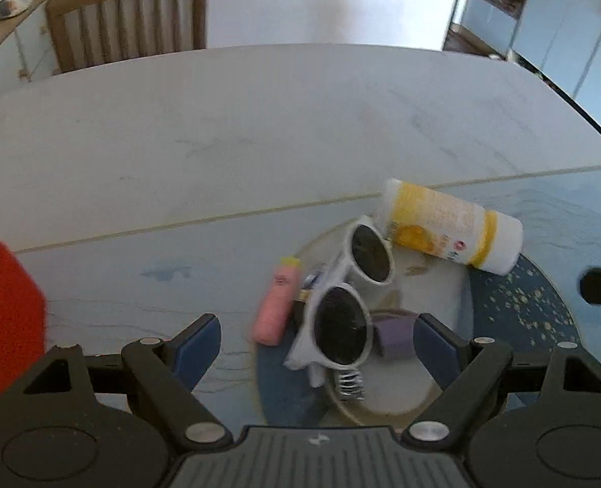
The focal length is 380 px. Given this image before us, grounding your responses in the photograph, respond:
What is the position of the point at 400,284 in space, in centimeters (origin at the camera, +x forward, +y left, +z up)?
(25.9, -7.0, -2.9)

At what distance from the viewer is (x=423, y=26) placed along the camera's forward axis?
1.135 meters

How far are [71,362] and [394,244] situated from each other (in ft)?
0.780

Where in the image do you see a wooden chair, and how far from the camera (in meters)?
(128, 17), 0.837 meters

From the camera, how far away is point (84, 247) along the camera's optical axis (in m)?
0.260

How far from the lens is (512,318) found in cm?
24.5

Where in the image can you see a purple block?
[396,338]

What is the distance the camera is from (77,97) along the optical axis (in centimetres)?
38.2

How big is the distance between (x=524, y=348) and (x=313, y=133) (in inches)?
10.42

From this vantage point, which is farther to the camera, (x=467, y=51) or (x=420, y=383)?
(x=467, y=51)

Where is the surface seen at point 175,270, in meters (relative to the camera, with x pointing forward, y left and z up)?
(0.255, 0.087, -0.019)

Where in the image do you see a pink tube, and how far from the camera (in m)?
(277, 305), 0.230 m

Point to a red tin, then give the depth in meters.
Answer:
(14, 318), 0.176 meters

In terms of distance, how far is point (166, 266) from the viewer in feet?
0.842

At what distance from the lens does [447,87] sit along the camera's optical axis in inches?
17.41

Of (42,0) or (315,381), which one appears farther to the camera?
(42,0)

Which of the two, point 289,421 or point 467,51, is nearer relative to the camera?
point 289,421

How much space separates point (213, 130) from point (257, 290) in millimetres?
180

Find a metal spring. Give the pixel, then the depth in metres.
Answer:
(350, 386), 0.187 metres

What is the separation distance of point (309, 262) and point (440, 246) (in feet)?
0.301

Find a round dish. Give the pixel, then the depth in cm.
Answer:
(429, 292), 25.7 cm

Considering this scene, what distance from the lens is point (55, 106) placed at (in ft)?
1.217

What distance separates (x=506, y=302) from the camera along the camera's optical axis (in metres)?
0.253
